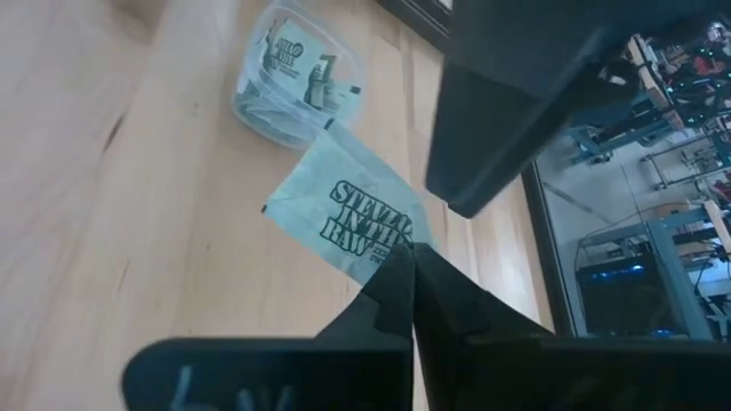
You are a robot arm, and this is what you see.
Could you estimate how far the point at (617, 329) is from the camera?
About 8.2 ft
Could you estimate how far the point at (470, 167) is from the camera?
About 0.4 ft
Could you estimate how far the point at (633, 147) is from the camera?
About 11.4 ft
Could you estimate how far the point at (577, 252) is from the camera?
About 9.8 ft
Could you estimate how far the point at (701, 240) is from the camera?
About 8.3 ft
